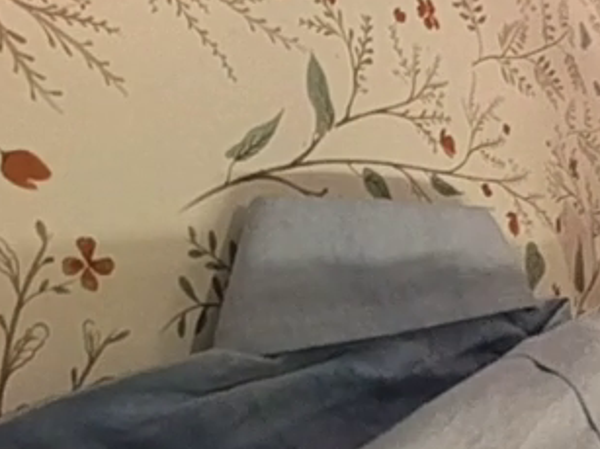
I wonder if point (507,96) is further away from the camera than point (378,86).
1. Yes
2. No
1.
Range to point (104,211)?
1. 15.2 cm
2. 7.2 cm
1.
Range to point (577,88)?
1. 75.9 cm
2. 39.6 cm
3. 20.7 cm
2.
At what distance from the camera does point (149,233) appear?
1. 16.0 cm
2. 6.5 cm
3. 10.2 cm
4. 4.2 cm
1.
